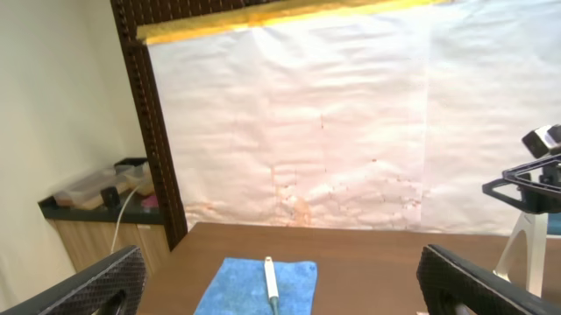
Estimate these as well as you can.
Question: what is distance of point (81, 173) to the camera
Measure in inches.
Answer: Around 63.8in.

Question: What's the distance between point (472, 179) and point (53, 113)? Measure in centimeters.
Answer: Around 188.6cm.

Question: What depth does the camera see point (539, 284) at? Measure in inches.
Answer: Around 22.4in.

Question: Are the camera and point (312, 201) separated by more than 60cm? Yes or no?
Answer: Yes.

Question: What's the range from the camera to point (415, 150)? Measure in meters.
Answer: Around 0.849m.

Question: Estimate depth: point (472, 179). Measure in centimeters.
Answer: Around 83.7cm.

